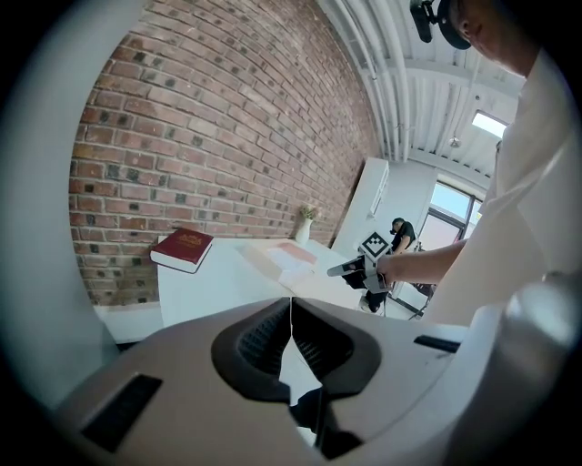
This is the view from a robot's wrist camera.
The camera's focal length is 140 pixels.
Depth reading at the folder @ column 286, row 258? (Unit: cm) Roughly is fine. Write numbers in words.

Seventy-six centimetres.

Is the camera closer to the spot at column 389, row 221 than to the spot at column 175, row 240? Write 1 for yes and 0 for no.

0

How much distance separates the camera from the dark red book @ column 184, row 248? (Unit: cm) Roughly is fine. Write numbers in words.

Forty centimetres.

